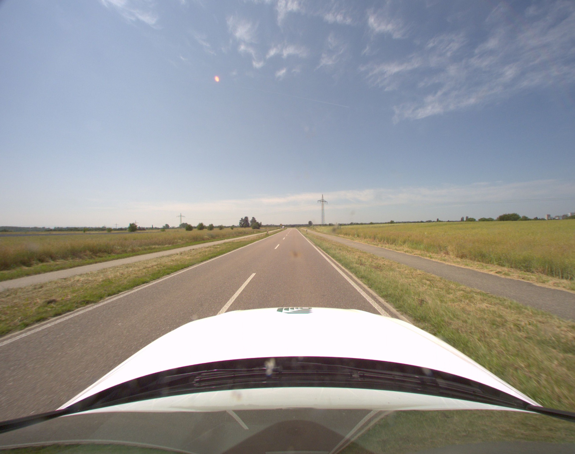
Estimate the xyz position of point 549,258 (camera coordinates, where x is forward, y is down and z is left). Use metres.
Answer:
(7.77, 1.17, -9.32)

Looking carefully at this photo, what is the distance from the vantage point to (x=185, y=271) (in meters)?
7.99

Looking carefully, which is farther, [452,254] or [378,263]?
[452,254]

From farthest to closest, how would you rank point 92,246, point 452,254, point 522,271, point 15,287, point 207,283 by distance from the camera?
point 92,246 > point 452,254 > point 522,271 > point 15,287 > point 207,283

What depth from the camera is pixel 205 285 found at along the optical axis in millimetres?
5742

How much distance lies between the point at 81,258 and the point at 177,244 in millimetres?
9267

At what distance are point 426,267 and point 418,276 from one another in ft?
9.93

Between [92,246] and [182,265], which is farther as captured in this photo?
[92,246]

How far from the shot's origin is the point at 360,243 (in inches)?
862

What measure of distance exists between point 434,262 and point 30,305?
1372cm

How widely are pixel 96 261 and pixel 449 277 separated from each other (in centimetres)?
1727

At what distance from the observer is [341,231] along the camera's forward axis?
4094cm

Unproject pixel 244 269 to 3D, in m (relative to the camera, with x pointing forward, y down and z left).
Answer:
(7.76, 1.57, 1.69)

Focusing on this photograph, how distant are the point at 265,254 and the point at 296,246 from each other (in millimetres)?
4933

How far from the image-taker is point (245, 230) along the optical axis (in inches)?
2219

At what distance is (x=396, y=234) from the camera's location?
64.6 ft

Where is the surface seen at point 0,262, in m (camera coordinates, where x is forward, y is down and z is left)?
(9.77, 1.64, 13.23)

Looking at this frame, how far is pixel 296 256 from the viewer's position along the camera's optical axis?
10.9m

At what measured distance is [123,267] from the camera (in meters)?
9.43

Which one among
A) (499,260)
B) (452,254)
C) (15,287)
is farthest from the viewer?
(452,254)

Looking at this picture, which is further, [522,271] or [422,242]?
[422,242]

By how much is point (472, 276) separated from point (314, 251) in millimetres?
7512

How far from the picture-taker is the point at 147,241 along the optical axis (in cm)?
2032
